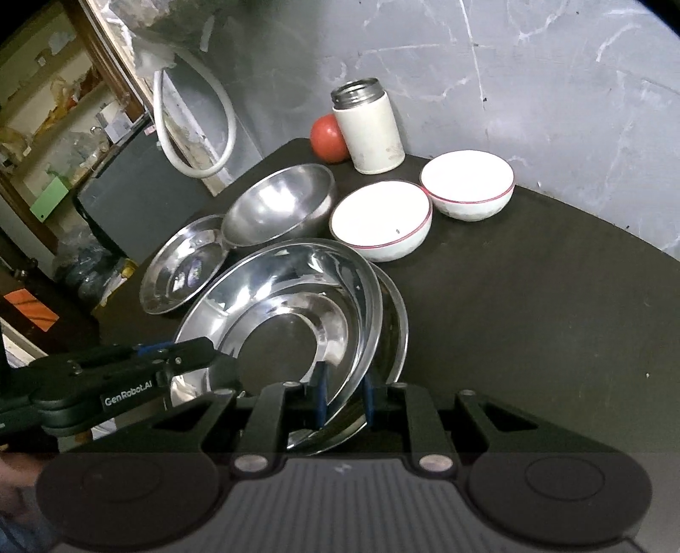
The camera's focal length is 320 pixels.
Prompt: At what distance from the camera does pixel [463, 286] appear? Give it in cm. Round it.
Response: Approx. 23 cm

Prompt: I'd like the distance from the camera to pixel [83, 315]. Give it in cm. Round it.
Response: Approx. 110 cm

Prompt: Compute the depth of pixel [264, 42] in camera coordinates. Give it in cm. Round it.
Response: Approx. 36 cm

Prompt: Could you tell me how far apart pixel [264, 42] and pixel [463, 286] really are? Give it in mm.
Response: Approx. 461 mm

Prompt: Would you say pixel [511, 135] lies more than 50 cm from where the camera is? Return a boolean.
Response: False

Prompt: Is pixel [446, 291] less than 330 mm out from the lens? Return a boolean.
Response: True

